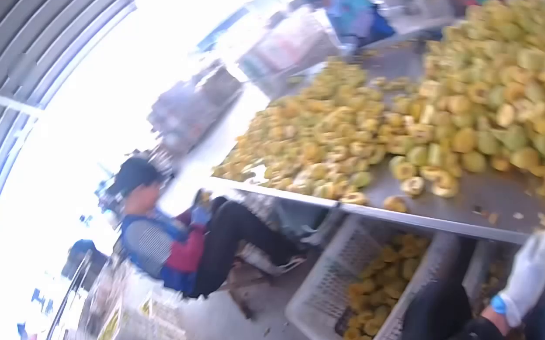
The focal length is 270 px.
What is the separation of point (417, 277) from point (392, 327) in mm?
149

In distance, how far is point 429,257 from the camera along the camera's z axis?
613 millimetres

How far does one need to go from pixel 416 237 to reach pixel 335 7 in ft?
4.918

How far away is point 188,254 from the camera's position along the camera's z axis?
3.539 feet

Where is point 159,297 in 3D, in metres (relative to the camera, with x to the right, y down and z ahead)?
(-1.108, 1.190, 2.198)

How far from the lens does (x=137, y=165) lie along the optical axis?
38.60 inches

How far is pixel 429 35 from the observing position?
1080 mm

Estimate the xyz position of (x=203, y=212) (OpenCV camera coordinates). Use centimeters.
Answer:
(-34.2, 20.6, 128.1)

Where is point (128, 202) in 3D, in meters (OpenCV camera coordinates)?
(-0.626, 0.129, 1.043)

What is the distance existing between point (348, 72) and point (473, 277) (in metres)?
1.199

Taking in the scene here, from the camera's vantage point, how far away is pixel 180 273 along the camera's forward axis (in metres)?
1.053

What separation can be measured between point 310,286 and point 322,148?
496 mm

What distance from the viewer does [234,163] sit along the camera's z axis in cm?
156.1

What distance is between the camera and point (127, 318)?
1296 mm

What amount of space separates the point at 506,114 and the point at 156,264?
1304mm

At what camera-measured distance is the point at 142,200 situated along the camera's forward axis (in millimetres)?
1037

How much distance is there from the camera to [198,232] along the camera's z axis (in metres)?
1.195

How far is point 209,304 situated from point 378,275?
1.235 m
